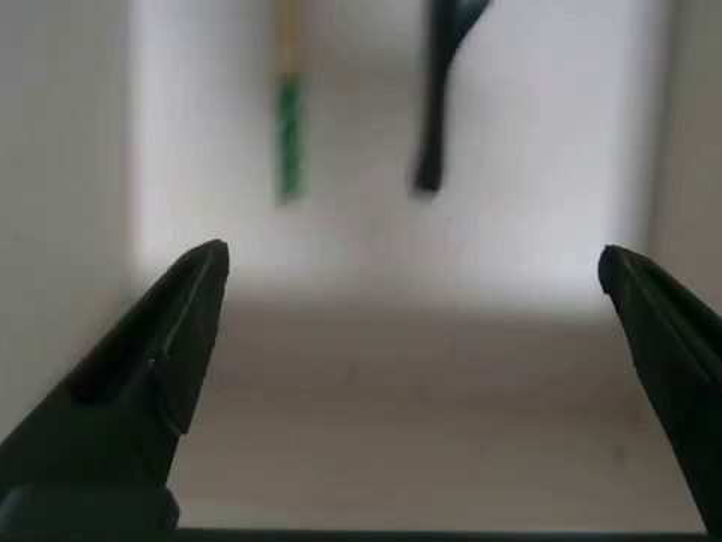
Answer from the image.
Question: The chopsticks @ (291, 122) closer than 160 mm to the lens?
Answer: No.

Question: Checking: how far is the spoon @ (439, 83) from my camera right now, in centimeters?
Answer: It's roughly 30.5 cm from the lens.

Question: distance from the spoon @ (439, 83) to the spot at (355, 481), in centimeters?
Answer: It comes to 23.5 cm.

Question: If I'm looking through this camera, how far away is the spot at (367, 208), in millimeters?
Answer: That's 318 mm.

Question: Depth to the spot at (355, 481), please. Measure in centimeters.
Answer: 23.8 cm.

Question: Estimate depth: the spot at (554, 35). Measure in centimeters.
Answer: Estimated at 29.9 cm.

